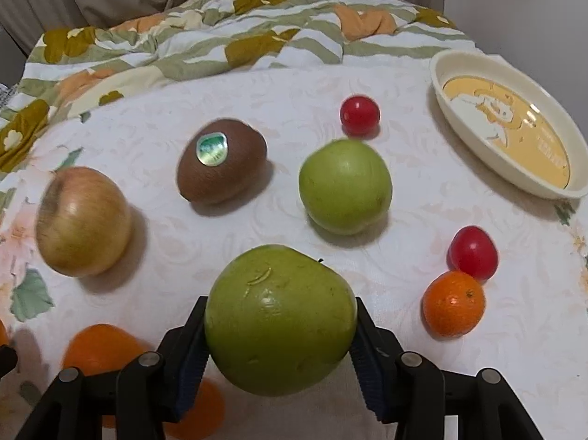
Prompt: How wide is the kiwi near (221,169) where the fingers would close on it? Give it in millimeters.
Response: about 61 mm

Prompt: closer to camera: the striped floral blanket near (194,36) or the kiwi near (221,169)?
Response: the kiwi

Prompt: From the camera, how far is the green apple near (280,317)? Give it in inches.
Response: about 3.2 in

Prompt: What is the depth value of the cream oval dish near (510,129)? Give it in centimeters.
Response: about 19.6 cm

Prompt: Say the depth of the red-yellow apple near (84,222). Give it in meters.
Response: about 0.131 m

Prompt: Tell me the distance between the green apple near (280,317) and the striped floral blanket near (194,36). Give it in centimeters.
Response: about 83.7 cm

